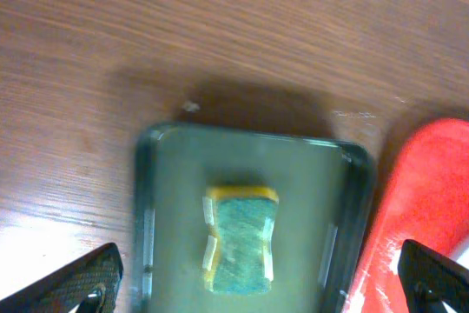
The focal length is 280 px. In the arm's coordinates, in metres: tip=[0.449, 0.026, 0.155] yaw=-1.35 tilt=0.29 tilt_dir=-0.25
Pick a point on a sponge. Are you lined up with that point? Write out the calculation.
Sponge: at (239, 207)
Going straight down, the gripper lands at: (237, 158)
Offset right in the image ≈ -0.001 m
Offset up in the image ≈ -0.039 m
Image right, in the arm's axes = (cos(yaw), sin(yaw)) = (cos(-1.35), sin(-1.35)) = (0.219, -0.976)
Image up, in the arm's axes = (-sin(yaw), cos(yaw)) = (0.976, 0.219)
Move = offset right × image right + offset up × image up = -0.001 × (0.219, -0.976) + (-0.039) × (0.976, 0.219) = (-0.038, -0.008) m
New position = tip + move = (0.449, 0.026) + (-0.038, -0.008) = (0.411, 0.018) m
Length of the move = √((-0.038)² + (-0.008)²) = 0.039 m
Lined up (within 0.02 m)? 0.039 ≥ 0.02, so no
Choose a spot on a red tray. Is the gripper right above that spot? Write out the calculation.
Red tray: at (463, 186)
Going straight down, the gripper lands at: (237, 158)
Offset right in the image ≈ 0.234 m
Offset up in the image ≈ -0.034 m
Image right, in the arm's axes = (cos(yaw), sin(yaw)) = (cos(-1.35), sin(-1.35)) = (0.219, -0.976)
Image up, in the arm's axes = (-sin(yaw), cos(yaw)) = (0.976, 0.219)
Move = offset right × image right + offset up × image up = 0.234 × (0.219, -0.976) + (-0.034) × (0.976, 0.219) = (0.018, -0.236) m
New position = tip + move = (0.449, 0.026) + (0.018, -0.236) = (0.467, -0.210) m
Length of the move = √(0.018² + (-0.236)²) = 0.237 m
Lined up (within 0.02 m)? 0.237 ≥ 0.02, so no
